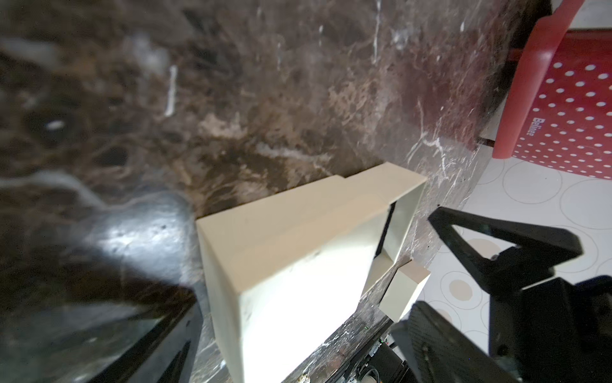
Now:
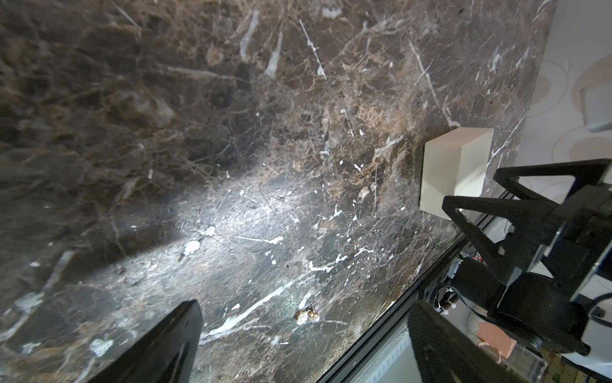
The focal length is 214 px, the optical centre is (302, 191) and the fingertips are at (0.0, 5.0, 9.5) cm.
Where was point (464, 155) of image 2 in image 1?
[417, 288]
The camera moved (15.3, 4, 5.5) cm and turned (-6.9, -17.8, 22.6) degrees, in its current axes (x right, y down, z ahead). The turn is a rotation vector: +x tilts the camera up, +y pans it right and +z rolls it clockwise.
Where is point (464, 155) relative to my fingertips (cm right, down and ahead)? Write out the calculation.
In image 1: (417, 288)
Lens distortion: small
Without the rotation = (417, 288) rotated by (6.9, 17.8, -22.6) degrees = (550, 204)
Parallax in x = 550 - 464 = 86 px
Pixels from centre = 550 - 302 = 248 px
Depth = (focal length * move right - pixels from centre * move ahead) / parallax = (214 * 15.3 - 248 * 5.5) / 86 = (3274.2 - 1364) / 86 = 1910.2 / 86 = 22.2 cm
Right of the camera ≈ 16.8 cm
Down from the camera ≈ -3.5 cm
Offset = (right, down, depth) - fingertips = (16.8, -3.5, 22.2) - (0.0, 5.0, 9.5) = (16.8, -8.5, 12.7) cm
Would the fingertips close on that exact spot? no
